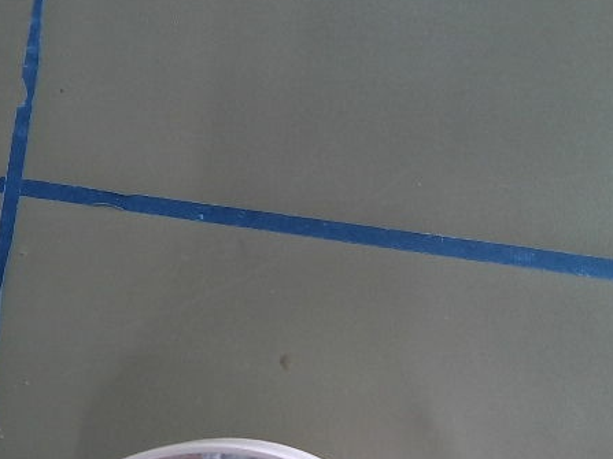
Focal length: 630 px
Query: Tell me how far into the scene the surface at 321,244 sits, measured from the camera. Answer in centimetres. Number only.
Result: 33.7
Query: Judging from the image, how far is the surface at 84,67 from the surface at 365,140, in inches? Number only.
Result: 6.5
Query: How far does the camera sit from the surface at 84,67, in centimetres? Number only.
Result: 35.6
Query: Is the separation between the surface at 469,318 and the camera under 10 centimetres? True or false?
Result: False
